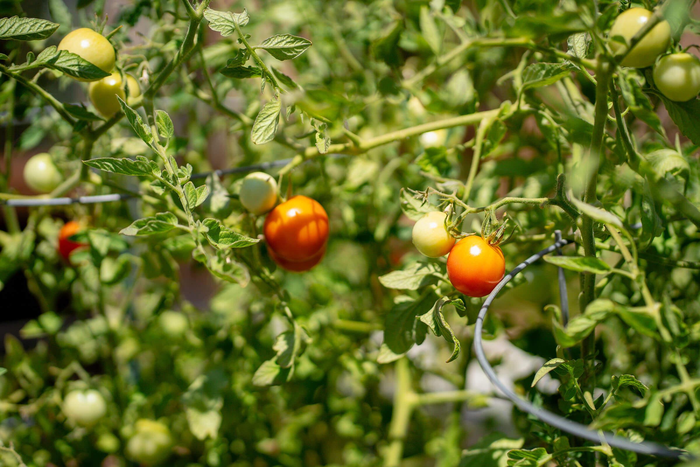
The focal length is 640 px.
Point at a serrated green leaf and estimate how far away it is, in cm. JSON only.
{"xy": [69, 64], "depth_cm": 48.5}
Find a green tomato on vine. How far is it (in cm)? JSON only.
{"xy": [647, 42], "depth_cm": 38.7}
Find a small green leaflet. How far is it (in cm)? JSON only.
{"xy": [124, 165], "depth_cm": 45.0}
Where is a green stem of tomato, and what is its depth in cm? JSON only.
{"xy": [592, 199], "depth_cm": 42.9}
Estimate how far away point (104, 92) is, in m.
0.54
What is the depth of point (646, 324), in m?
0.36
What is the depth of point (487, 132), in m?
0.57
